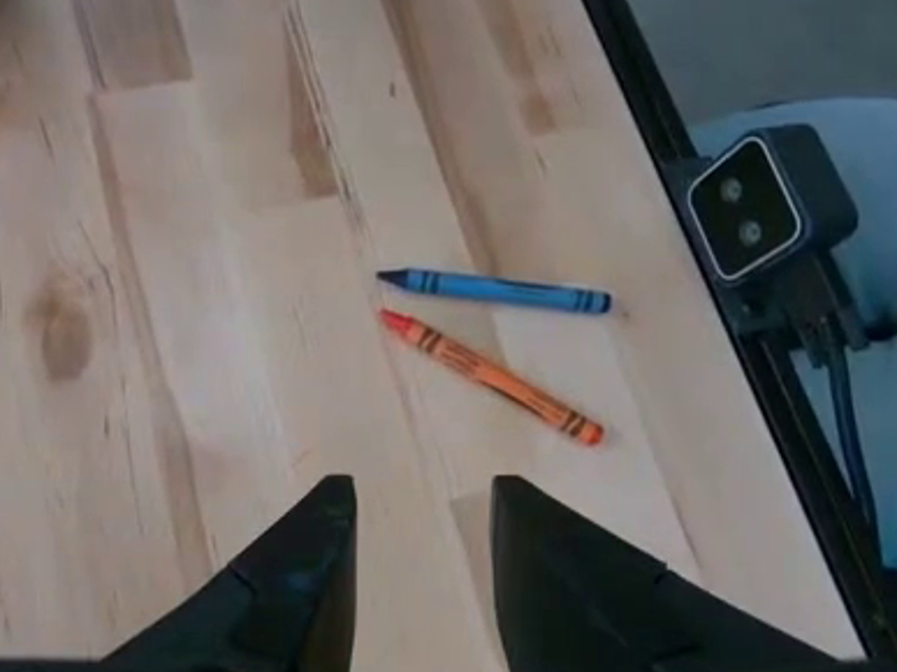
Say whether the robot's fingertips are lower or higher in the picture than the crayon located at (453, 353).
Lower.
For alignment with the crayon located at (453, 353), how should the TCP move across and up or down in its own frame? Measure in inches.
0.9 inches right; 1.2 inches down.
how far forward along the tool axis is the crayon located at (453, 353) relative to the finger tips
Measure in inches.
Around 6.7 inches.
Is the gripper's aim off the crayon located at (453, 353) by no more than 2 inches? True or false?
True.
